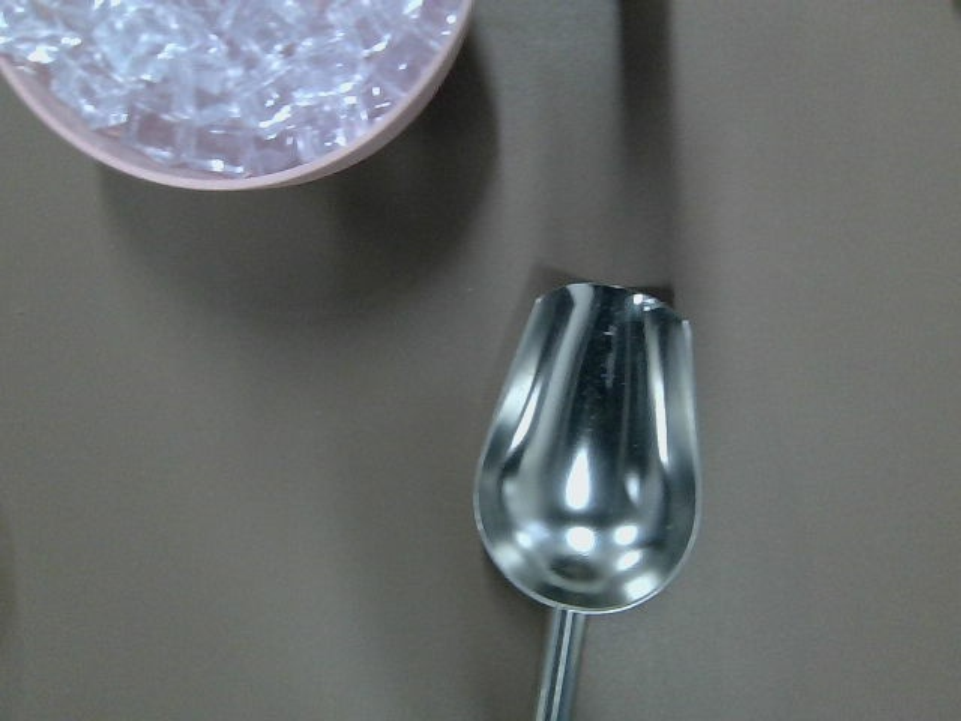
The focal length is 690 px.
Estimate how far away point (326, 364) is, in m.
0.35
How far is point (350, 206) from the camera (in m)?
0.34
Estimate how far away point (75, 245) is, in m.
0.36
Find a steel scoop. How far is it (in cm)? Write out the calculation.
Location: (586, 491)
Edge pixels: (475, 502), (697, 502)
Apparent size = 697 - 475 = 222 px
Real size ≈ 10.2 cm
Distance from the camera = focal length × real size / apparent size = 690 × 10.2 / 222 = 31.7 cm
